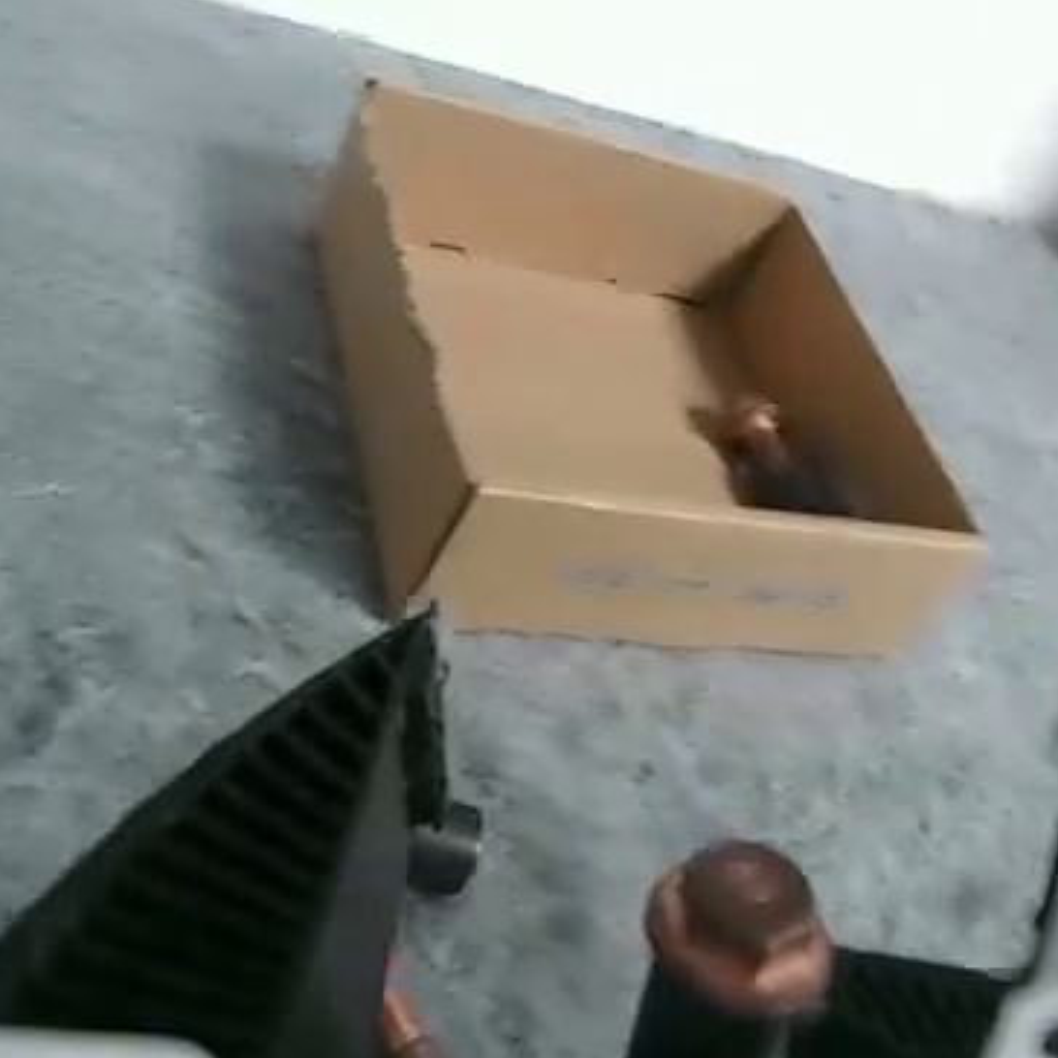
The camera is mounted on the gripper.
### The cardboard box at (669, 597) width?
16.5 cm

